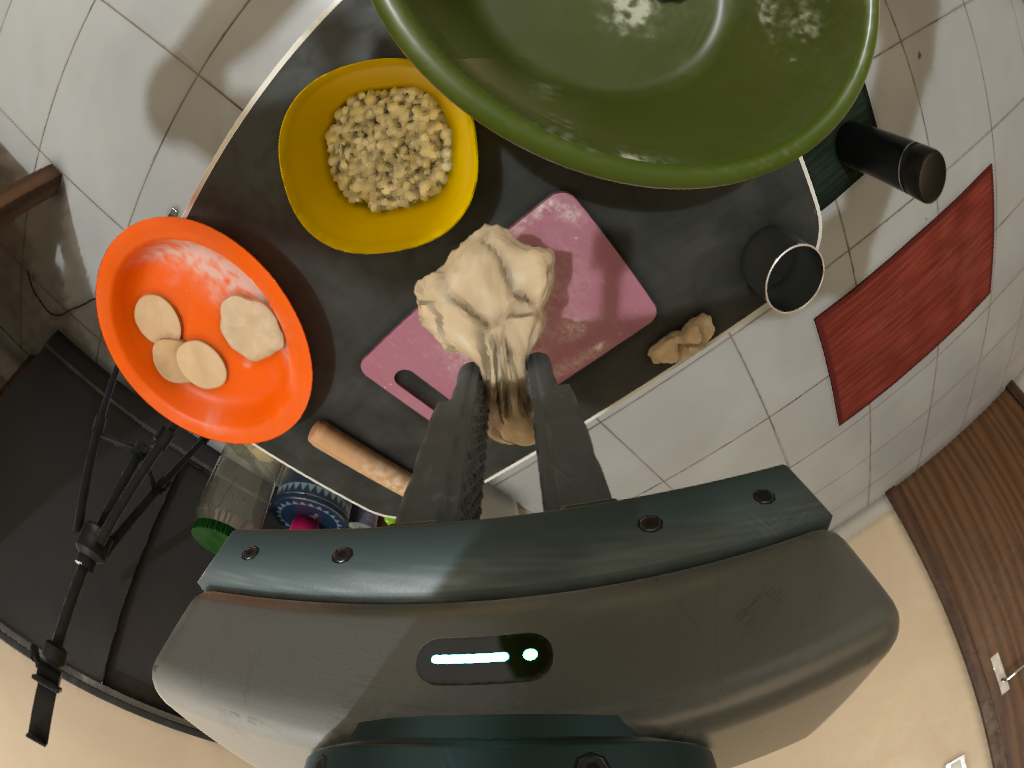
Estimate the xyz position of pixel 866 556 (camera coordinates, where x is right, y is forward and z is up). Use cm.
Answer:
(150.8, 120.4, -73.4)

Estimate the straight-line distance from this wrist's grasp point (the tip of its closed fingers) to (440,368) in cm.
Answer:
15.7

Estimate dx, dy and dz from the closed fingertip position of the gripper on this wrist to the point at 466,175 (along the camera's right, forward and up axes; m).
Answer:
(-0.024, 0.013, 0.120)

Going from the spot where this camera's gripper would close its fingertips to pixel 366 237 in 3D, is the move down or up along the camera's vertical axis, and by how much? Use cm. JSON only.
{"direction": "up", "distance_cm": 9.0}

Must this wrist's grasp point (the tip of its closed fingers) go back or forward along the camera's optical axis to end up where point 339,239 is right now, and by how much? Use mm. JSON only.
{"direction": "forward", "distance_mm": 22}

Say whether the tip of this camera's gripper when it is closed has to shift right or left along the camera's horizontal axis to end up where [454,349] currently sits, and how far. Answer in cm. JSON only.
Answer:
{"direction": "left", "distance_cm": 2.5}

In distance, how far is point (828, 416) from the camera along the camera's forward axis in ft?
2.823

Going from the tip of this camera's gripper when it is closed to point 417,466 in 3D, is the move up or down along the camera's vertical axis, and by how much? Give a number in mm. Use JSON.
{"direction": "down", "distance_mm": 27}

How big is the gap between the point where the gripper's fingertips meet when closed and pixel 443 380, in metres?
0.164

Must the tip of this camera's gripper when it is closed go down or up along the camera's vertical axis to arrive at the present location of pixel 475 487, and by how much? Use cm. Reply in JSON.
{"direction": "down", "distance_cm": 3.5}

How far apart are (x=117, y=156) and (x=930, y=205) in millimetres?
1479

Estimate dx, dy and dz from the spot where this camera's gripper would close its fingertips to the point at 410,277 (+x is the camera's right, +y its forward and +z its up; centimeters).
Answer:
(-7.5, 9.4, 7.9)

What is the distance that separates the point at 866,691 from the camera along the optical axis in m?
0.868

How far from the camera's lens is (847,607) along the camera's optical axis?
0.040 meters

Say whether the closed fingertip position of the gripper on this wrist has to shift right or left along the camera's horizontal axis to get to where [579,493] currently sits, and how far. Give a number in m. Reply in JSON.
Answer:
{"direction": "right", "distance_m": 0.019}

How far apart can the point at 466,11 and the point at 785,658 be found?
0.958ft

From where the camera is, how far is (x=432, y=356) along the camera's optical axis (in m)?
0.344

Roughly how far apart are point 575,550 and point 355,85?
0.845 feet

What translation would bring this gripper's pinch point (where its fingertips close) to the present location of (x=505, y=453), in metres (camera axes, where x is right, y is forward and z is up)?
(-0.005, 0.231, -0.076)

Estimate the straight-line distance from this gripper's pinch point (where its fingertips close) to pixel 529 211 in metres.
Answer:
0.136
